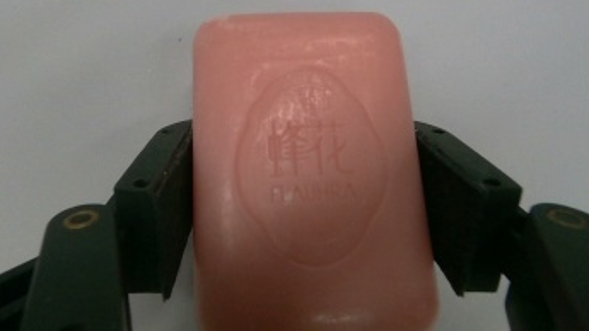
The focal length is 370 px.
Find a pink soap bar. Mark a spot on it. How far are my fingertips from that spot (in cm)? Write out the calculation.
Where the fingertips would meet: at (292, 151), depth ≈ 11.4 cm
Pink soap bar: at (313, 241), depth ≈ 7.4 cm
Forward = object depth − fingertip depth = 7.4 − 11.4 = -4.0 cm
Right of the fingertips ≈ 0.1 cm
Down from the fingertips ≈ 1.5 cm
Distance = √(forward² + right² + down²) = √((-4.0)² + 0.1² + 1.5²) = 4.3 cm
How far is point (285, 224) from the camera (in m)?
0.074
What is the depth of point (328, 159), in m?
0.076
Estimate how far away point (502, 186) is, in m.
0.066
